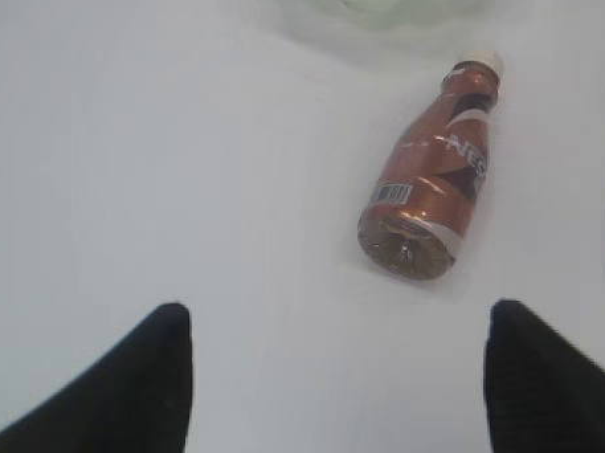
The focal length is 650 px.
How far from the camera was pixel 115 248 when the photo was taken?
1.346ft

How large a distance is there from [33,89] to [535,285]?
1.248ft

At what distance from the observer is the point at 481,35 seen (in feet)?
1.62

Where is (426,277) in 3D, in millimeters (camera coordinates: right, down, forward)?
(70, 29, 367)

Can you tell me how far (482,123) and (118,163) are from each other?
0.796 ft

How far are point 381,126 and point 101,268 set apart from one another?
20.6 centimetres

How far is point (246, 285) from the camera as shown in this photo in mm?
390

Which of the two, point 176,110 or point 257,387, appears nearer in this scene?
point 257,387

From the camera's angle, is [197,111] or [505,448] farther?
[197,111]

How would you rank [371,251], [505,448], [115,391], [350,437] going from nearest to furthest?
[115,391], [505,448], [350,437], [371,251]

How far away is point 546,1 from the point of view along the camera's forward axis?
51.0 centimetres

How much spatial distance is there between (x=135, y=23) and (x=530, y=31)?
0.32 metres

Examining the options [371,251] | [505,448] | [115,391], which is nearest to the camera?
[115,391]

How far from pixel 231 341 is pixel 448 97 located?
19.7 centimetres

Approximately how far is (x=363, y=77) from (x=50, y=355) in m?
0.28

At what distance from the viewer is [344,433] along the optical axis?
0.34 metres

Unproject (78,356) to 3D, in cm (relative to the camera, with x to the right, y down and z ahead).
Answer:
(-12.3, 7.1, 37.3)

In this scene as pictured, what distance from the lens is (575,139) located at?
0.43m

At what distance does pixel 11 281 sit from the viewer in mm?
402

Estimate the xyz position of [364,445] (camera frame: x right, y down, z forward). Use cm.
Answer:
(3.1, 10.9, 33.7)

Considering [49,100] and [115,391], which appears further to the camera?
[49,100]

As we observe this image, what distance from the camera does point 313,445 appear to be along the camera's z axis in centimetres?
33.9

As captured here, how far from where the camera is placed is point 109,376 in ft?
0.31
